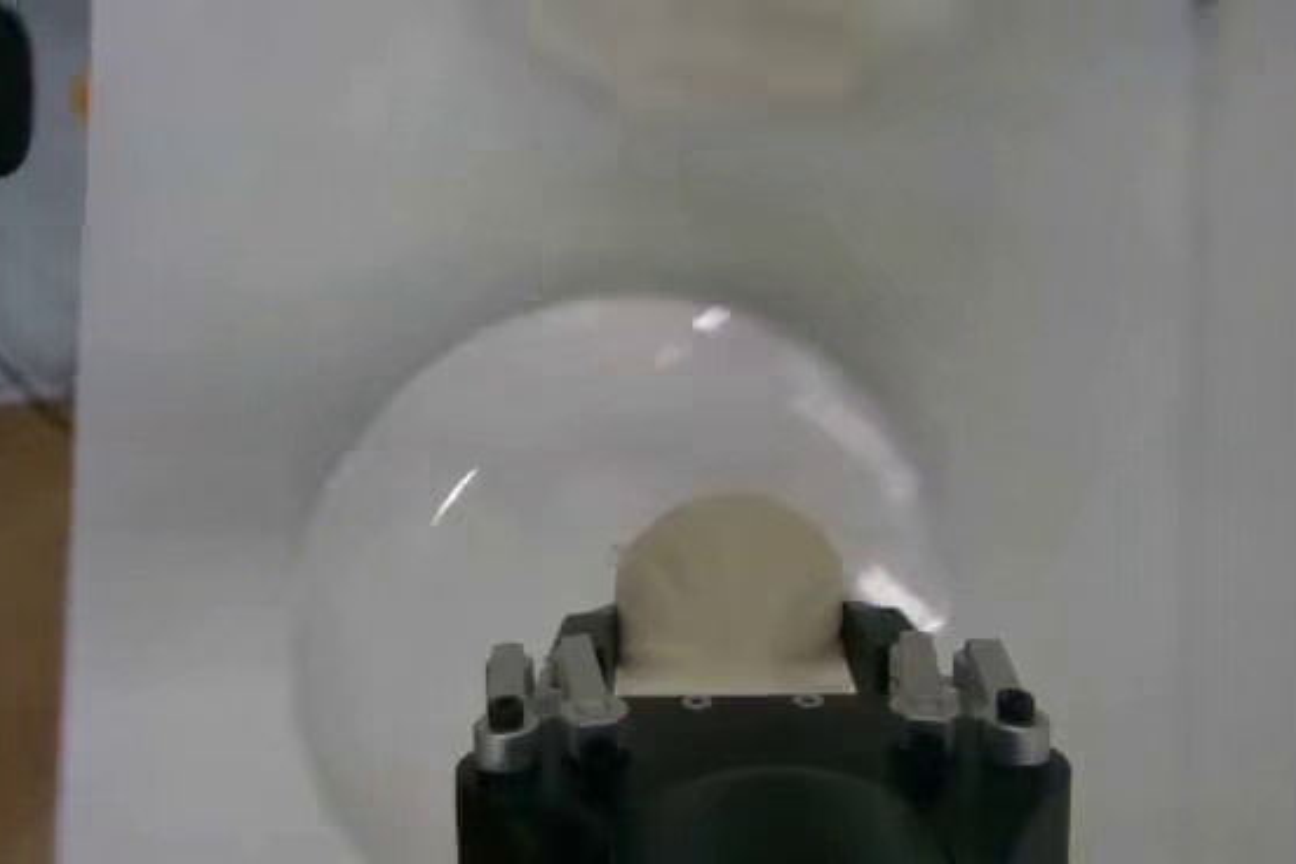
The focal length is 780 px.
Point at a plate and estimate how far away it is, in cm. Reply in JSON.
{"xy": [447, 567], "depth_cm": 36.0}
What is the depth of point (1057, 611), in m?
0.450
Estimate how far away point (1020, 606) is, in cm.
44.3
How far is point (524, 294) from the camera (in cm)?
37.4
